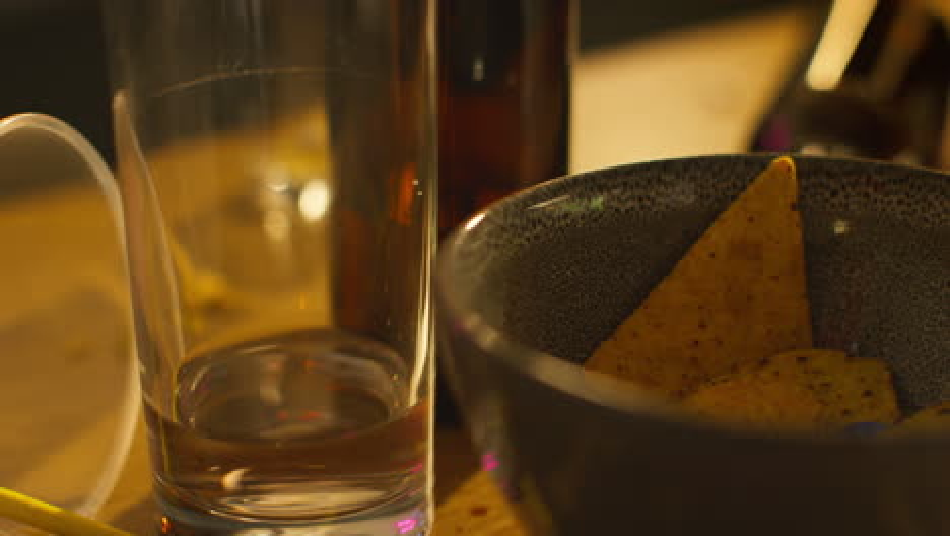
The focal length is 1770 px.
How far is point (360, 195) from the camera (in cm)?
39.7
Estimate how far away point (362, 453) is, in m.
0.369
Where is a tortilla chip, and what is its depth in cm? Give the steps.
Position in the image: (721, 297)
Opposite edges: (640, 384), (798, 214)
Apparent size = sqrt((798 - 640)^2 + (384 - 214)^2) = 232 px
Actual size: about 4.6 cm
Distance = focal length * actual size / apparent size = 1770 * 4.6 / 232 = 35.1 cm
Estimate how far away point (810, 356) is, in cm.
35.3
